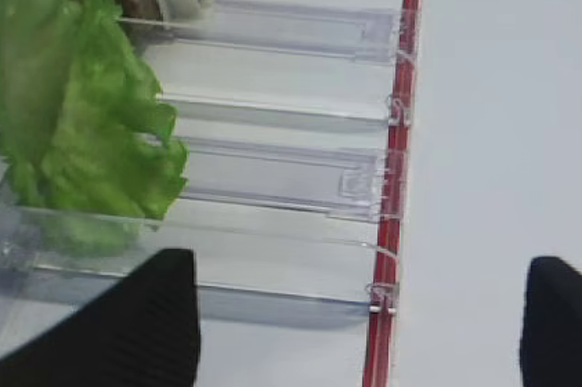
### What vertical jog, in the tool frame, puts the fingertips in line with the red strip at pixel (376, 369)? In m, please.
Down: 0.121 metres

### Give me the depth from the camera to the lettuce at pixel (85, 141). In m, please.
0.280 metres

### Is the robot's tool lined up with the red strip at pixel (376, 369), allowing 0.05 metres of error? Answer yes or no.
No

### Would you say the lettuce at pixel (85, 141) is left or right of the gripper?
Left

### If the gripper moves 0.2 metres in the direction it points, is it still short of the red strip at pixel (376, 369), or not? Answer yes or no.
No

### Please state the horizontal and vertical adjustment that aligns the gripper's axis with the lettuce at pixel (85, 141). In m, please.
Left: 0.117 metres, then down: 0.033 metres

